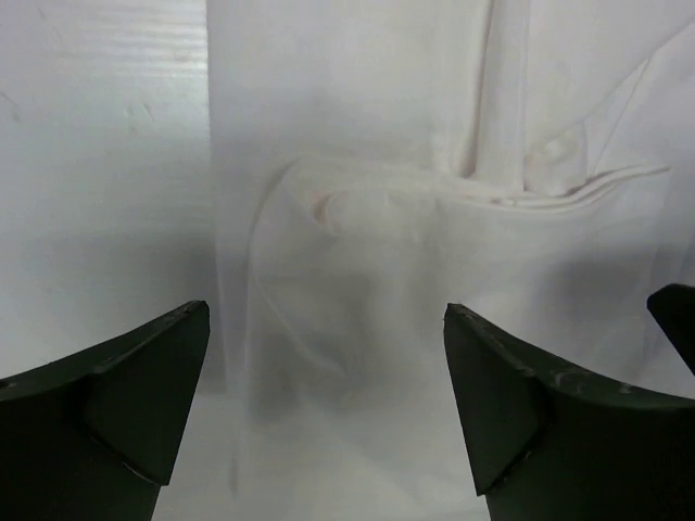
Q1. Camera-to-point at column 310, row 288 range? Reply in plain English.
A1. Relative to the camera, the point at column 310, row 288 sits at a depth of 211 millimeters.

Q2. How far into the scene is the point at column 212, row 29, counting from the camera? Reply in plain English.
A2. From where the picture was taken, the point at column 212, row 29 is about 172 millimeters away.

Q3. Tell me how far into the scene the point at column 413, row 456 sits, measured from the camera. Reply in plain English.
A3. Looking through the camera, the point at column 413, row 456 is about 253 millimeters away.

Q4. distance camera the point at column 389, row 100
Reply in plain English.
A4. Looking through the camera, the point at column 389, row 100 is about 191 millimeters away.

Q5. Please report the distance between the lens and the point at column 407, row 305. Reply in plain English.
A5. Measured from the camera, the point at column 407, row 305 is 223 millimeters away.

